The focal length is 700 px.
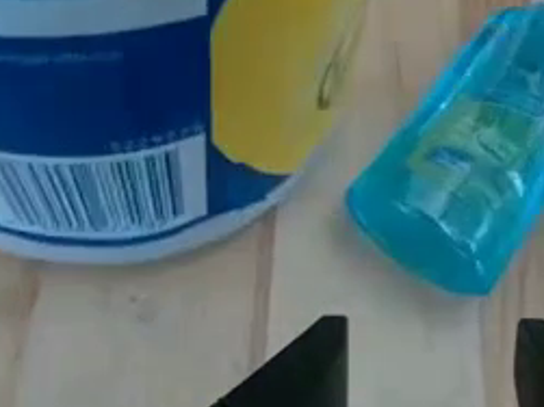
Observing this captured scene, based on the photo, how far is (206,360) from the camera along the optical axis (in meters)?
0.14

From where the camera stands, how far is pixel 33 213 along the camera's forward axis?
11.9 cm

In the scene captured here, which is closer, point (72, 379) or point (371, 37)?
point (72, 379)

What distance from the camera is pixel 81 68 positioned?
0.09m

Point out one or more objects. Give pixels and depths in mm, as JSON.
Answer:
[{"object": "blue bottle", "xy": [486, 159], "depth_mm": 138}]

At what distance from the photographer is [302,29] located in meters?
0.10

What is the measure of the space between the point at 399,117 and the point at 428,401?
0.220ft

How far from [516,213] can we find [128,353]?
8.0 cm

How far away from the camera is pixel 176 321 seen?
0.456 feet

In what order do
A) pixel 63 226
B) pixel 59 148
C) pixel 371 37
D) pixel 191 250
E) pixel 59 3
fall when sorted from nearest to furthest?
pixel 59 3
pixel 59 148
pixel 63 226
pixel 191 250
pixel 371 37

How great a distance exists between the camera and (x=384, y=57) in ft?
0.57

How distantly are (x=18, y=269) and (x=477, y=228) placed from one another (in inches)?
3.49

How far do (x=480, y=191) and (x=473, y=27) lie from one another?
0.215 ft

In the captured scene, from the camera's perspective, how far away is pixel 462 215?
132mm

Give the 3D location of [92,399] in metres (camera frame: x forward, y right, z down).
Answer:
(0.131, -0.032, 0.036)

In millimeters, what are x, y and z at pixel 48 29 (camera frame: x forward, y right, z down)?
(81, -24, -19)

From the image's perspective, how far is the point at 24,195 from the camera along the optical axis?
4.49 inches

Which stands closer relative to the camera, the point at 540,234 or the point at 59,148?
the point at 59,148
